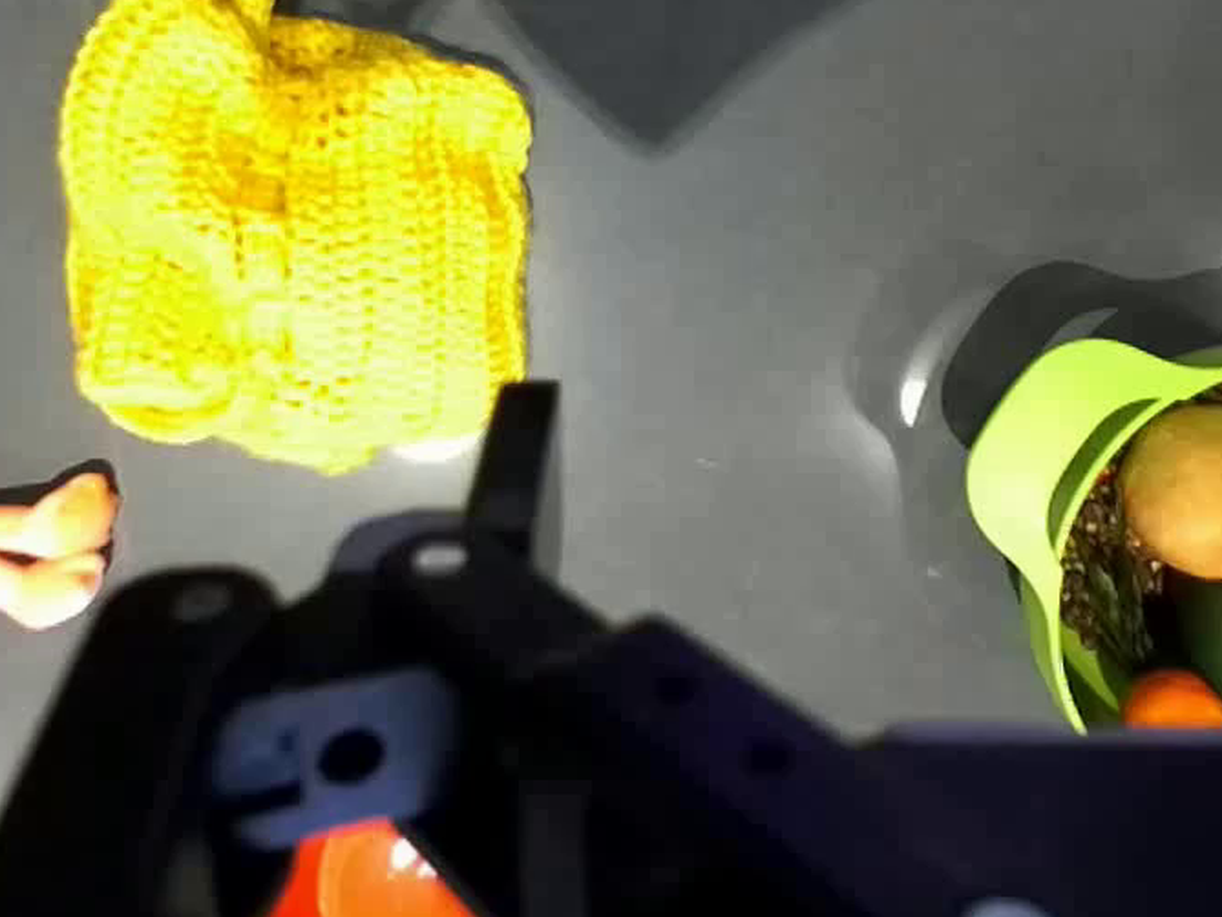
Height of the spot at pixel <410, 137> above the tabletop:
2.8 cm
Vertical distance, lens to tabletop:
51.4 cm
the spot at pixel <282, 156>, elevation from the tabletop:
2.2 cm
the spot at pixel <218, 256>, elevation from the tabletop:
5.0 cm
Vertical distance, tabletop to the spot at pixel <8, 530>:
2.4 cm
